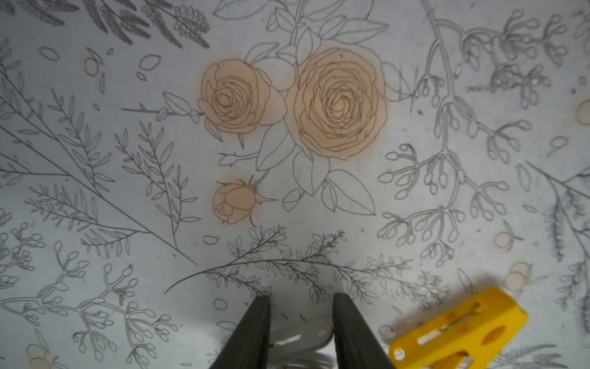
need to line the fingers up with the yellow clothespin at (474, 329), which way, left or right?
right
